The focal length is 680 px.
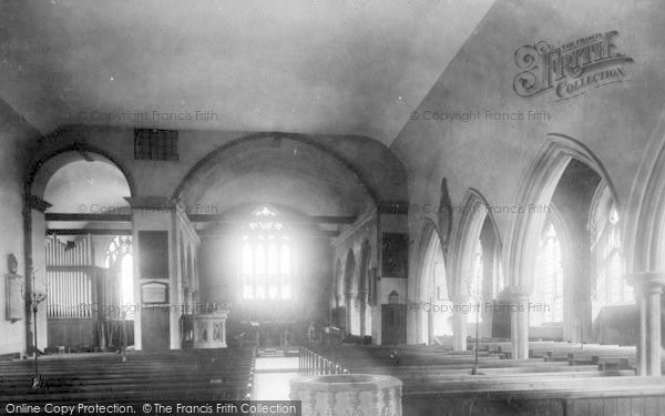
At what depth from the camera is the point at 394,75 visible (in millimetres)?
12648

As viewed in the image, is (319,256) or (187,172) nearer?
(187,172)

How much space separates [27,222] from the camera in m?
14.6

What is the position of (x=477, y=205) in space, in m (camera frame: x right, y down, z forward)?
(2.60, -0.04, 12.20)

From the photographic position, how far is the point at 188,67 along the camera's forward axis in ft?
40.3

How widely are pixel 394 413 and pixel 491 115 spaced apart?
332 inches

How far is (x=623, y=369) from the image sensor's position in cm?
717

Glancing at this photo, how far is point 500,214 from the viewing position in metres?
10.8

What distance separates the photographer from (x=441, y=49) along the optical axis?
11141mm

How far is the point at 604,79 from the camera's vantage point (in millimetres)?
7445

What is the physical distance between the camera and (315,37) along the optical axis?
36.6ft

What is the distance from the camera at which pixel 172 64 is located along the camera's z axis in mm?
12188

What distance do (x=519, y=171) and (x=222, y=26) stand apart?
508 cm

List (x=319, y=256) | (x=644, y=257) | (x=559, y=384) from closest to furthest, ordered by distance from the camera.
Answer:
(x=559, y=384), (x=644, y=257), (x=319, y=256)

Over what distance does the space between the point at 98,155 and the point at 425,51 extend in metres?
8.42

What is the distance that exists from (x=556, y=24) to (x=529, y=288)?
4.06 meters

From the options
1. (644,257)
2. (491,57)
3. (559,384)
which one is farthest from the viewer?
(491,57)

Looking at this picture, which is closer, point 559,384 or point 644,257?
point 559,384

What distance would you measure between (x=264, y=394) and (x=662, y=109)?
6919 mm

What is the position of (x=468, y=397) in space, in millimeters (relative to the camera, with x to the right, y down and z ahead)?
(948, 1324, 4734)

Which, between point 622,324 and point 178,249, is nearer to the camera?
point 622,324

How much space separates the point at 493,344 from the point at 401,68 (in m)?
5.17

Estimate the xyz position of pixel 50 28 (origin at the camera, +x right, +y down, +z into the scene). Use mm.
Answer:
(-4370, -2782, 10500)
